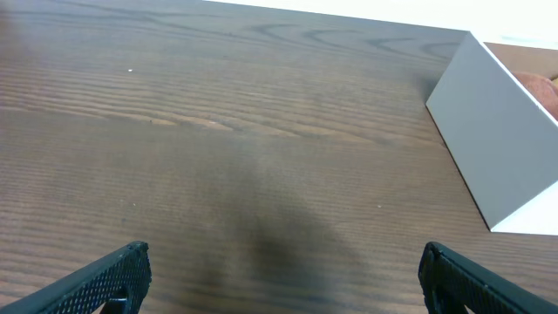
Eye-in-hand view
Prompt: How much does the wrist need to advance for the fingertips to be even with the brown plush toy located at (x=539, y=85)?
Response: The brown plush toy located at (x=539, y=85) is 0.185 m ahead.

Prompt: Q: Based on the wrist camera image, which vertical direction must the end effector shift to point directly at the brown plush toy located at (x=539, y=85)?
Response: Up from the camera's view.

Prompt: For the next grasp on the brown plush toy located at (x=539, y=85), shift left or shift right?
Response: It's right for the brown plush toy located at (x=539, y=85).

